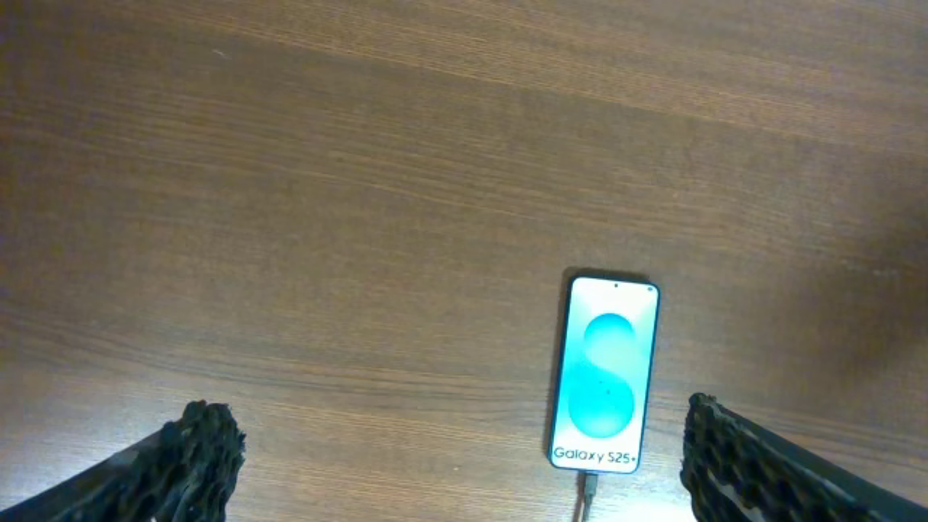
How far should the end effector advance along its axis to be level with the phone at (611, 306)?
The axial distance from the jaws to the phone is 26 cm.
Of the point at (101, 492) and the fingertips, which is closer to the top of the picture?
The fingertips are nearer the top of the picture than the point at (101, 492).
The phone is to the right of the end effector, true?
yes
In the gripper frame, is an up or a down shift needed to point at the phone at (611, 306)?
In the tool frame, the vertical direction toward the phone at (611, 306) is down.
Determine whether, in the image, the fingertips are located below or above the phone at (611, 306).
The fingertips appear below the phone at (611, 306) in the image.
